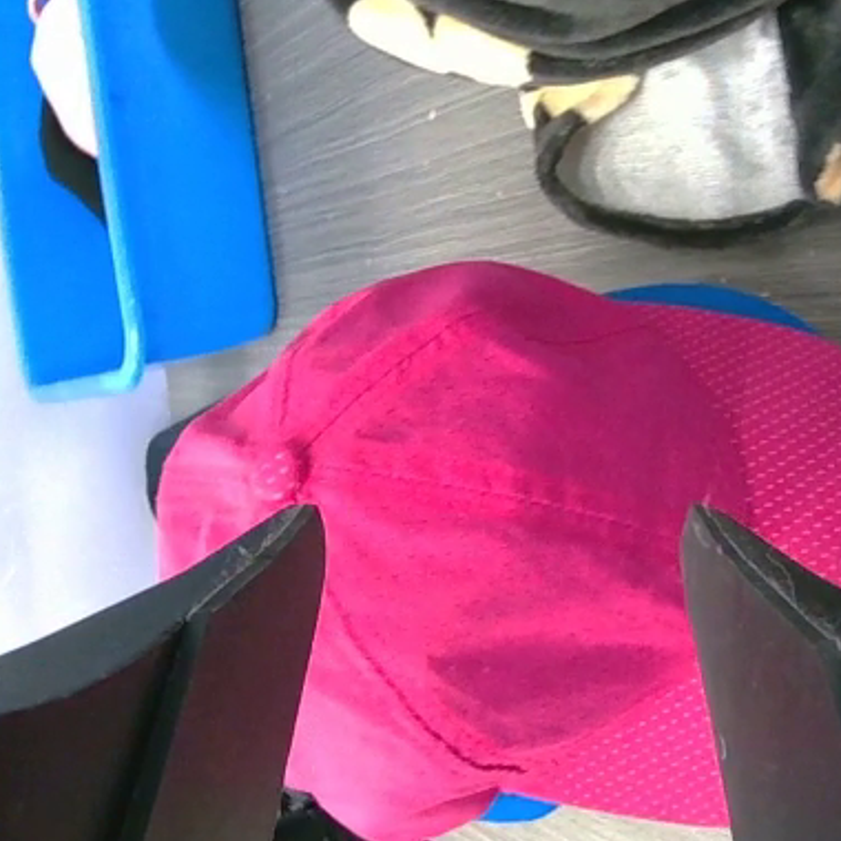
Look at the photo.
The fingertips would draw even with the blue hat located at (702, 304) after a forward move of 158 mm.
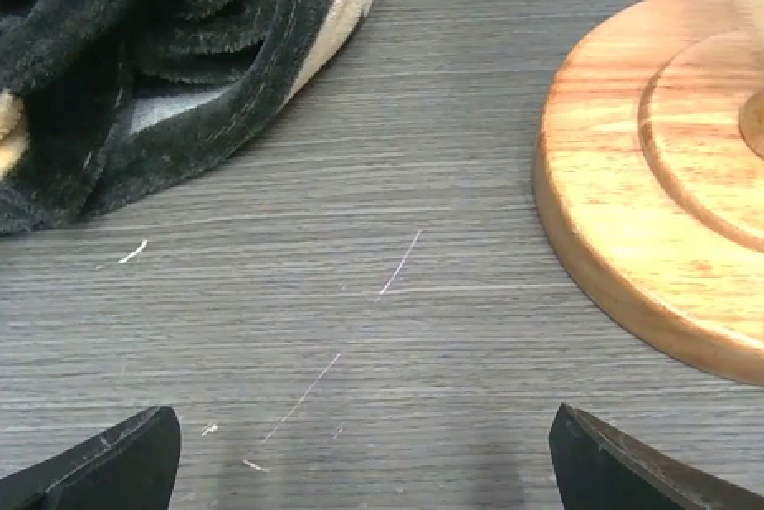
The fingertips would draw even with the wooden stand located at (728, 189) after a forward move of 75 mm.
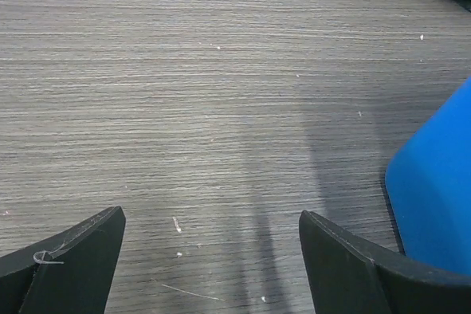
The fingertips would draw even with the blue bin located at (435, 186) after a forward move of 16 mm.
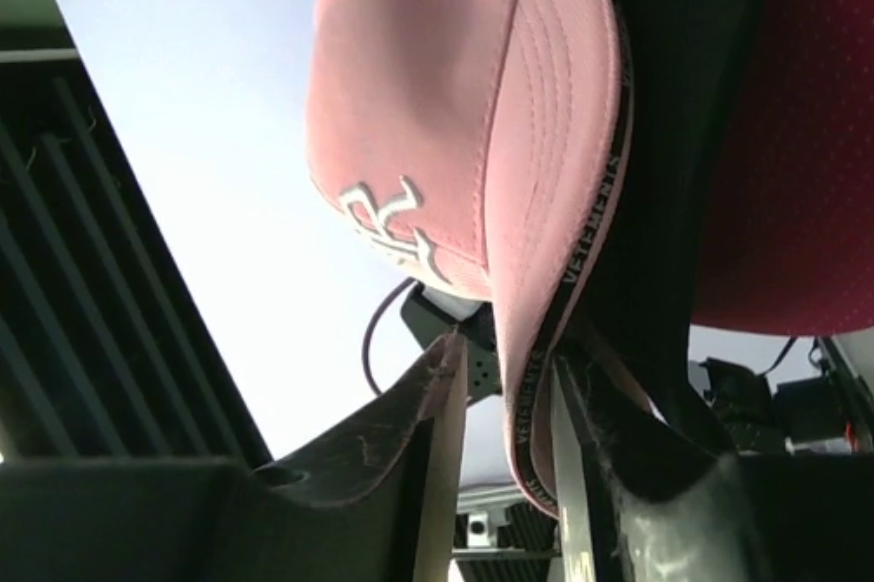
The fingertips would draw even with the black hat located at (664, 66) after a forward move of 41 mm.
